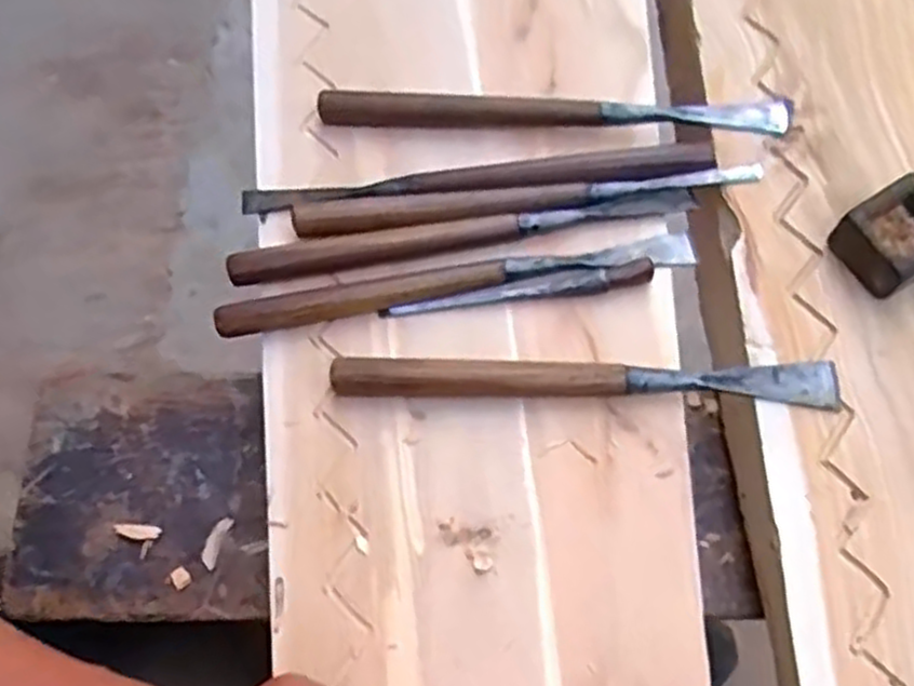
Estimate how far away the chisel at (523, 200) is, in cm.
43.6
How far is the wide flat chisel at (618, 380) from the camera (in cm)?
40.3
